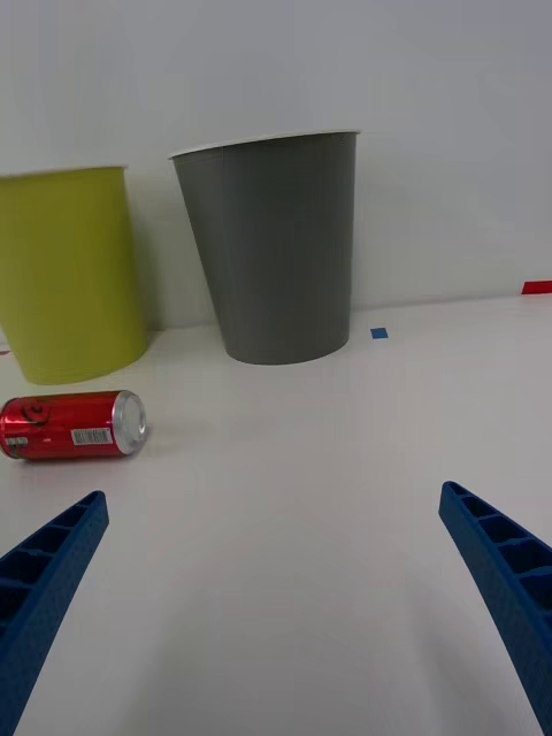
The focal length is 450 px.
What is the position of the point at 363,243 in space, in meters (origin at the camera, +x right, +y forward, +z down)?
(0.125, 0.629, -0.176)

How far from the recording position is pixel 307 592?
229 millimetres

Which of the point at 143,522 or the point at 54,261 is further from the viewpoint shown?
the point at 54,261

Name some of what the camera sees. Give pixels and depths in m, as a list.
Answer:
- can [70,426]: 0.344 m
- light green bin [70,274]: 0.482 m
- gray bin [276,247]: 0.445 m

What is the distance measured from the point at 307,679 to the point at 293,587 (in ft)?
0.157

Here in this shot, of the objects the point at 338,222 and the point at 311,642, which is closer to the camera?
the point at 311,642

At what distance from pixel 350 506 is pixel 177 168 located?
0.370 metres

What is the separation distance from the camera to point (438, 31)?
20.51 inches

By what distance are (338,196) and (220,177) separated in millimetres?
118

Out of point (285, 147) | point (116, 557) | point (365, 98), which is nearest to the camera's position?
point (116, 557)

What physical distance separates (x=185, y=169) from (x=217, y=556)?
1.169ft

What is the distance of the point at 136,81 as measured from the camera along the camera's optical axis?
0.553 m

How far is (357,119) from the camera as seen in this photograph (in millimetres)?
563

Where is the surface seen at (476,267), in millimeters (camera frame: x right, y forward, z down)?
(287, 637, -144)

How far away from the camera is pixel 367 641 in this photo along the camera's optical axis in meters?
0.202

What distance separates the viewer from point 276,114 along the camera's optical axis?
0.564m

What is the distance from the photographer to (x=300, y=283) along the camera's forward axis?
46.6cm

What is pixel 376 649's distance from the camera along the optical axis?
0.651ft
